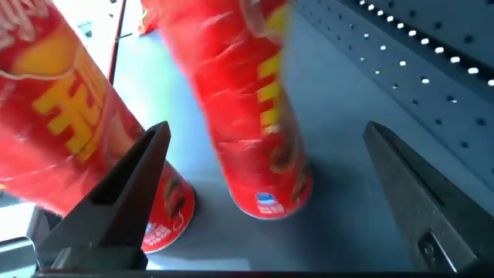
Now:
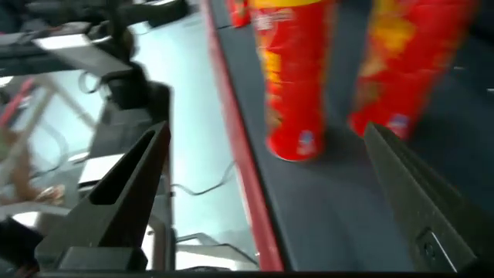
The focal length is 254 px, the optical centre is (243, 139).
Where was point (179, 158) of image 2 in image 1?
hidden
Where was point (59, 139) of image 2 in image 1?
hidden
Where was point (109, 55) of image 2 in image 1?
out of view
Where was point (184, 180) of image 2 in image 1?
hidden
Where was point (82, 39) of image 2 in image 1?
out of view
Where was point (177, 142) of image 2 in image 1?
hidden
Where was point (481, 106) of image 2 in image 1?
[415, 150]
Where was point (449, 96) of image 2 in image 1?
hidden
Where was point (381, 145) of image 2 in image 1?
on the gripper
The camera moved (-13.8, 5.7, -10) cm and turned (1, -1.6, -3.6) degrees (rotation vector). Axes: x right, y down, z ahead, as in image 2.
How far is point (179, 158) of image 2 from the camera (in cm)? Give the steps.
Same point in image 1: hidden, so can't triangulate
Estimated depth ≈ 155.6 cm
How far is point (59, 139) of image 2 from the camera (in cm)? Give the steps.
Same point in image 1: hidden, so can't triangulate
Estimated depth ≈ 180.7 cm
